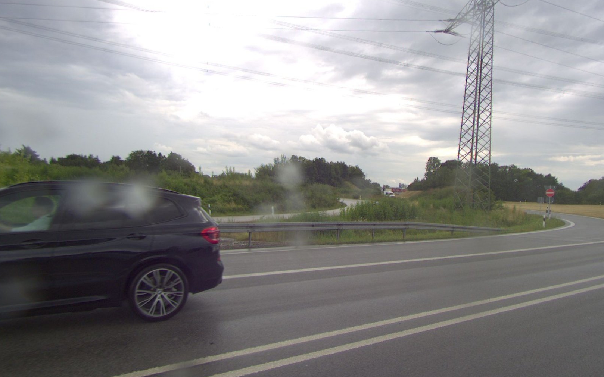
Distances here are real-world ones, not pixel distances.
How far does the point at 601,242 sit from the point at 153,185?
36.1 metres

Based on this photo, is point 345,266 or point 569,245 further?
point 569,245

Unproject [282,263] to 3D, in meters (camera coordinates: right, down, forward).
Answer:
(-0.30, 1.10, 5.56)

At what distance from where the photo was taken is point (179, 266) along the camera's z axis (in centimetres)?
451

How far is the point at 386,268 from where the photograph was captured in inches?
318

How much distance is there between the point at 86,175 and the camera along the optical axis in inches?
1361

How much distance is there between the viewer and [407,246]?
42.5ft

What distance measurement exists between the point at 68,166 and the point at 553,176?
4786 cm

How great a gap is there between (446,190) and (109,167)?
51.6 meters

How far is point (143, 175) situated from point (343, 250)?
108 ft

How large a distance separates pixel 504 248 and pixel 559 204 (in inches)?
1175

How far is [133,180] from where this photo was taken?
122 ft

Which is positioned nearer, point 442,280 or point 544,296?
point 544,296

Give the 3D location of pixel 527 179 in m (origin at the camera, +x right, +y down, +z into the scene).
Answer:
(23.41, -0.87, 37.77)

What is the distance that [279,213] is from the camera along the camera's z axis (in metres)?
5.68

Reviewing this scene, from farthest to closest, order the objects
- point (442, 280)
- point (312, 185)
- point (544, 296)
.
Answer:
point (312, 185)
point (442, 280)
point (544, 296)

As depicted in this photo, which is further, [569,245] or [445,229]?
[445,229]

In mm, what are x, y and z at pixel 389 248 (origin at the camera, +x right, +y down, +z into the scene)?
(2926, 1925, 12090)

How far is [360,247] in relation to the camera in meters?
12.4

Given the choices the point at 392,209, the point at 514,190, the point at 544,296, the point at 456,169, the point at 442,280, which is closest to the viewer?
the point at 544,296

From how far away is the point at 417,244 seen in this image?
529 inches

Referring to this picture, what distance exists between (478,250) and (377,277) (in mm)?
6588

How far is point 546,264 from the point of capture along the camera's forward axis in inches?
363
